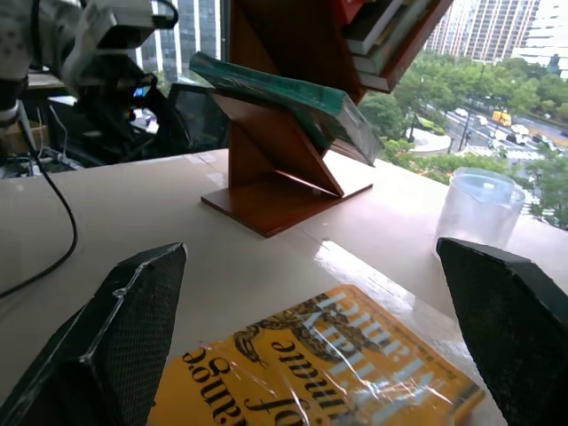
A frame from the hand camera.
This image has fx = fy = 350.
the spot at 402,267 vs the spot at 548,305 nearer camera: the spot at 548,305
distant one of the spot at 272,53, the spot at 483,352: the spot at 272,53
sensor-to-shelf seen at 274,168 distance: 62.0 cm
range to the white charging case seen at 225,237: white charging case not visible
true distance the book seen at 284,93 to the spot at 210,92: 14.7 cm
